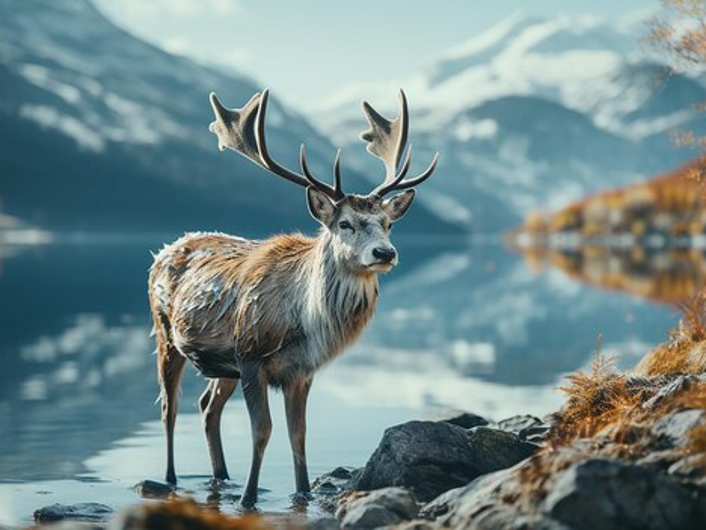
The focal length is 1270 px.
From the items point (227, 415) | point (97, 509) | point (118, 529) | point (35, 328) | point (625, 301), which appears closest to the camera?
point (118, 529)

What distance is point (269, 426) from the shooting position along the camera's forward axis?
1638 cm

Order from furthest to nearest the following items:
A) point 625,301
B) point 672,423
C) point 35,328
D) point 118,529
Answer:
point 625,301
point 35,328
point 672,423
point 118,529

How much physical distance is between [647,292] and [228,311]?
163ft

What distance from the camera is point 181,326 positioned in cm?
1791

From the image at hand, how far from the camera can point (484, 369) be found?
34790 millimetres

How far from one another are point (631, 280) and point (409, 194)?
62.6m

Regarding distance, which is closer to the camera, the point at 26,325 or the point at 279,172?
the point at 279,172

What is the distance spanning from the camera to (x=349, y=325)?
15993 mm

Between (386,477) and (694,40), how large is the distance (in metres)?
12.5

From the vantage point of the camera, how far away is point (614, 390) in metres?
16.2

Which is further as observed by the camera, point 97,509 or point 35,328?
point 35,328

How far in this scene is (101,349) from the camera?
130 feet

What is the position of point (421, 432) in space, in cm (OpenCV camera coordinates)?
(85, 207, 1579)

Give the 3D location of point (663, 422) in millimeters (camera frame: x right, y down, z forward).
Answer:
(3128, 1583, 12901)

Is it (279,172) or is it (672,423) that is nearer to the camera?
(672,423)

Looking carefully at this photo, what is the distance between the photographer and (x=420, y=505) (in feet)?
46.4

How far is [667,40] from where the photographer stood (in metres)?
24.5

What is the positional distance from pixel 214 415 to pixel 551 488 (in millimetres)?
8153

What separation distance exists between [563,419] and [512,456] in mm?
974

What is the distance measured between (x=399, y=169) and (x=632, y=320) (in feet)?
110

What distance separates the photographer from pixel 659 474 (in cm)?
1155

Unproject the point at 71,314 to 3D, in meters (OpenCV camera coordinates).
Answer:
(-12.25, 2.17, 55.37)
